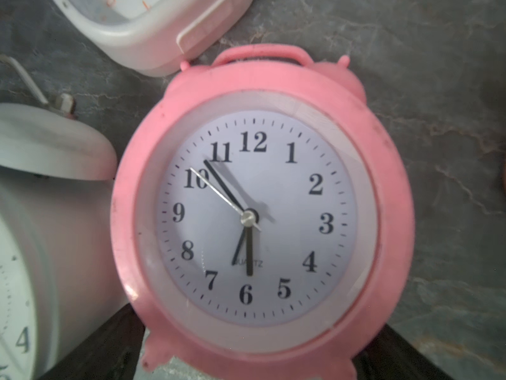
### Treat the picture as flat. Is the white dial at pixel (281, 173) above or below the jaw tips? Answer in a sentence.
In the picture, the white dial at pixel (281, 173) is above the jaw tips.

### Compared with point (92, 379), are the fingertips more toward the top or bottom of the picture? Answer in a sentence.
The fingertips are closer to the top edge than point (92, 379).

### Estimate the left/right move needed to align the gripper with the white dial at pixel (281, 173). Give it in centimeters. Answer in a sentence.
Lining my fingers up with the white dial at pixel (281, 173) takes a sideways move of 1.4 centimeters right.

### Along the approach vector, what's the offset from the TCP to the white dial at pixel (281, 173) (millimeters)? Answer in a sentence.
The forward distance from the fingertips along the gripper's axis to the white dial at pixel (281, 173) is 14 millimeters.

